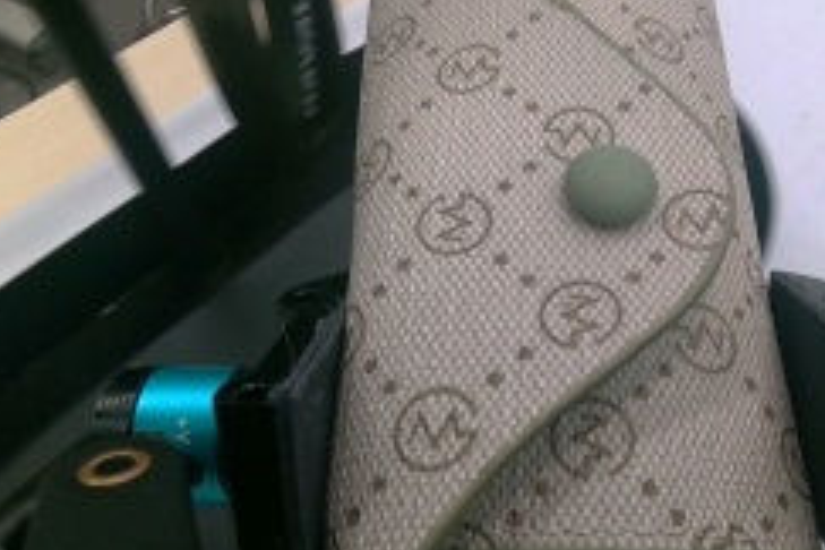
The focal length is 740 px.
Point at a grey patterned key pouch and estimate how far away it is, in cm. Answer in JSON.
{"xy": [568, 510], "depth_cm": 7.7}
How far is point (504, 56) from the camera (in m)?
0.095
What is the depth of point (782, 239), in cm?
24.2
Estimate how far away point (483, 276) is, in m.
0.083
